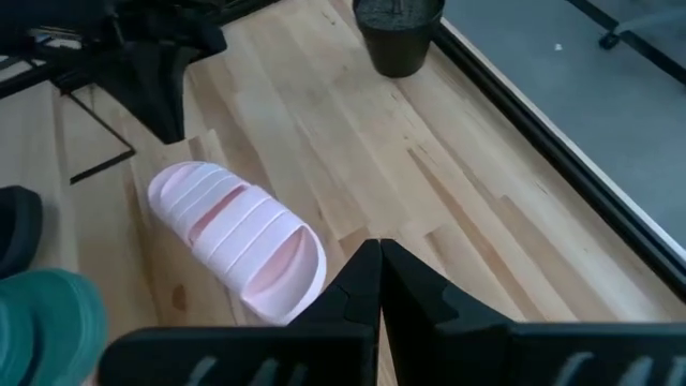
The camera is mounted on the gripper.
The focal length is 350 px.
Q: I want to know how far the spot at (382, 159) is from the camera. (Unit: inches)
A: 18.6in
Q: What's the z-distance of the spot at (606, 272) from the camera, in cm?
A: 37.1cm
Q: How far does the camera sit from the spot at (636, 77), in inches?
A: 62.1in
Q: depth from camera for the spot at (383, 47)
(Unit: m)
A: 0.479m
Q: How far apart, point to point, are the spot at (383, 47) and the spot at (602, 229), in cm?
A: 35.3cm
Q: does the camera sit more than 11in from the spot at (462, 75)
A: yes
